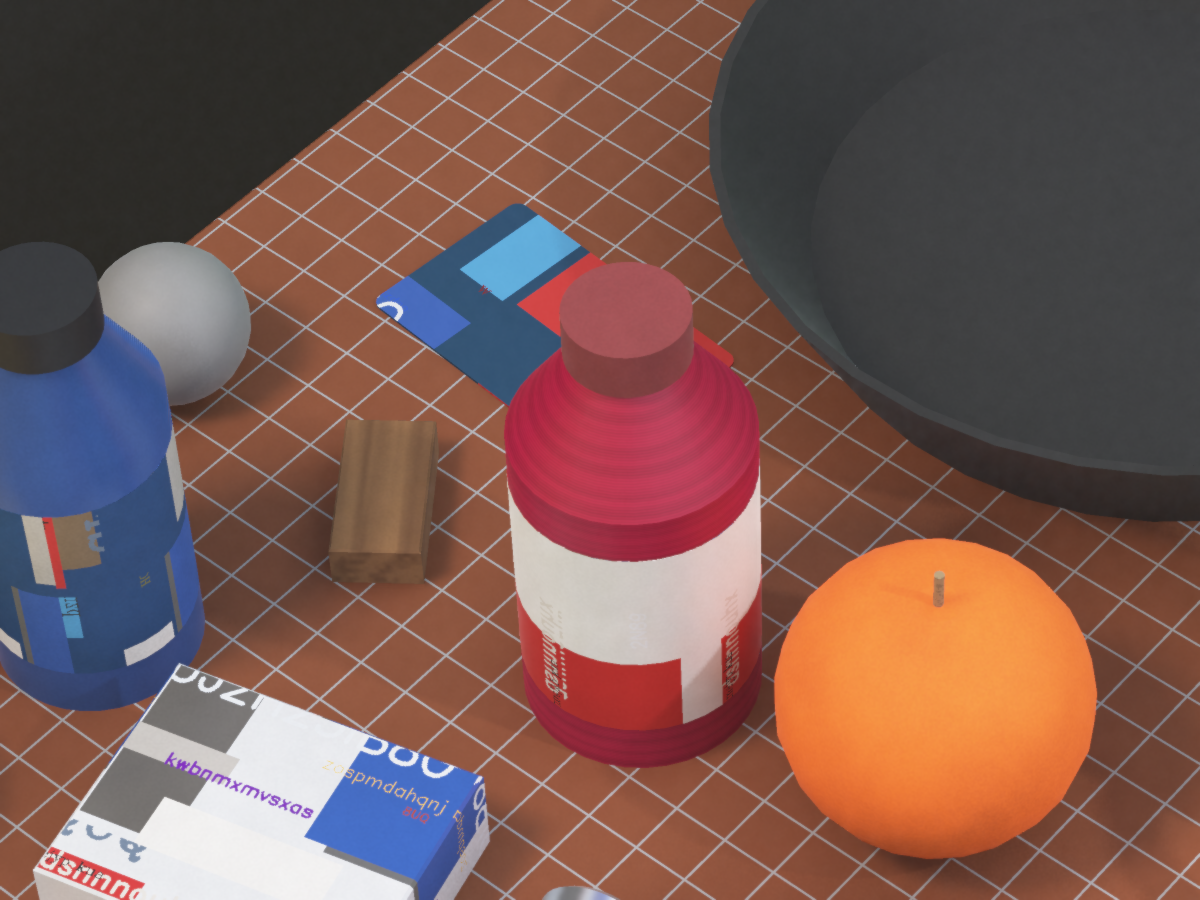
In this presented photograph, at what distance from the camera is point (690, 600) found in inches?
37.86

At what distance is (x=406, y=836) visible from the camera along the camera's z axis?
96.0 centimetres

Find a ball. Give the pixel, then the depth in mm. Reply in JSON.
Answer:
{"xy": [181, 314], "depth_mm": 1060}

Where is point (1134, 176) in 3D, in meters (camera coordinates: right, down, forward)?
(0.146, -0.075, 1.129)

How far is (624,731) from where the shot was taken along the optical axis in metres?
0.994

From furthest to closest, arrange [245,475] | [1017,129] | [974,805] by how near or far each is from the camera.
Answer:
[1017,129] > [245,475] > [974,805]

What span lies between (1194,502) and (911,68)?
186 mm

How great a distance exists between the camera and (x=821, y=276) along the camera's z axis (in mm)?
1108

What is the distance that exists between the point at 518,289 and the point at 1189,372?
18.1 centimetres

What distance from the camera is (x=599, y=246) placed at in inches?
44.25

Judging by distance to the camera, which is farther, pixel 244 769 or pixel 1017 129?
pixel 1017 129

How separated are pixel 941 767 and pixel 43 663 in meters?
0.227

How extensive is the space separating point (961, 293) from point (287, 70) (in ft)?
1.542

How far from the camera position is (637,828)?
993 mm

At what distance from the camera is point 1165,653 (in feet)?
3.355

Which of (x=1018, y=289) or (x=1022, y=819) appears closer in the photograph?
(x=1022, y=819)

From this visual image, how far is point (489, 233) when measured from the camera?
1128 millimetres

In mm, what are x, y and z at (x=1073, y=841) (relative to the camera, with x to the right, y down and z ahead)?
(113, 93, 985)
